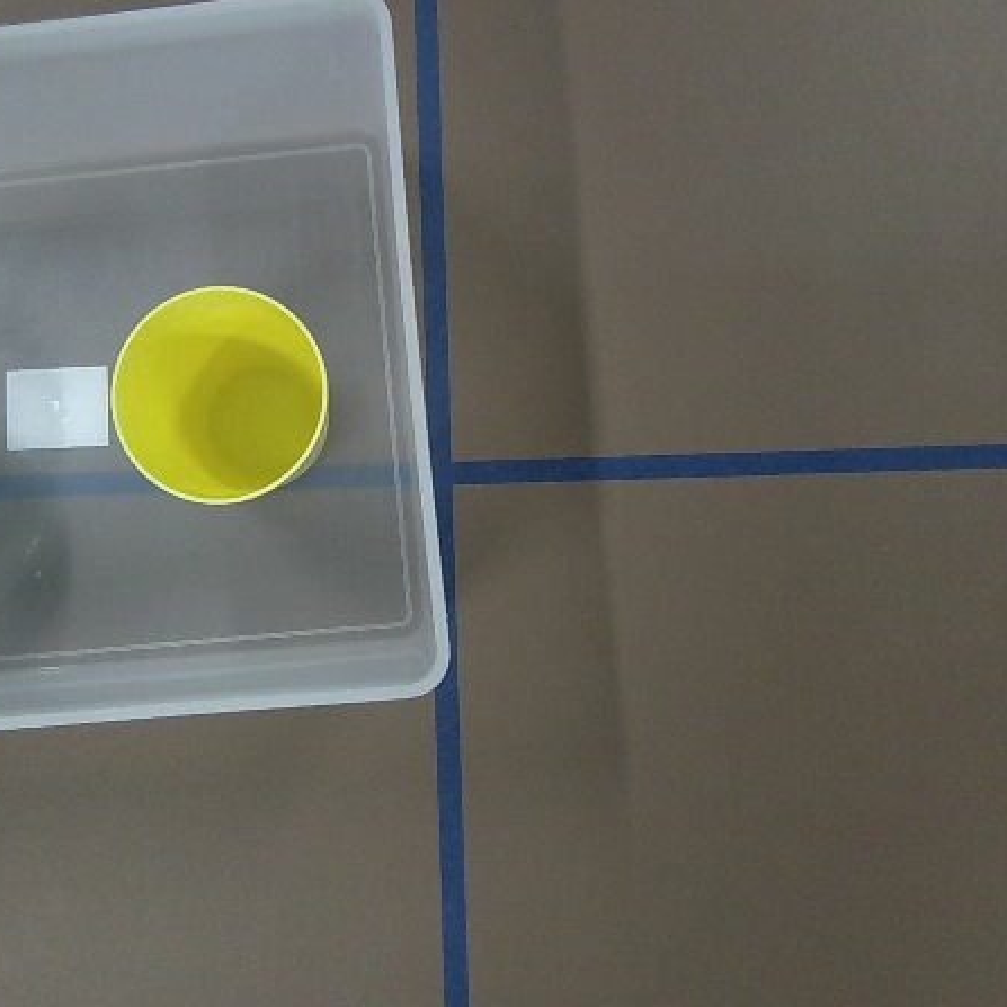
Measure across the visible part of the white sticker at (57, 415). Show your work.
Actual size ≈ 3.3 cm
Edges: (56, 370), (58, 447)
Size in pixels = √((58 − 56)² + (447 − 370)²) = 77 px
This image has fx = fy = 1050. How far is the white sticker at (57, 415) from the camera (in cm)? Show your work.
Distance from the camera = focal length × actual size ÷ size in pixels = 1050 × 3.3 ÷ 77 = 45.0 cm
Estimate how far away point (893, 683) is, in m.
0.43
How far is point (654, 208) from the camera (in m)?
0.45
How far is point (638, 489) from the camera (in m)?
0.44
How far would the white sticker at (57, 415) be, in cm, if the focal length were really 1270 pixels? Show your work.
Distance from the camera = focal length × actual size ÷ size in pixels = 1270 × 3.3 ÷ 77 = 54.4 cm
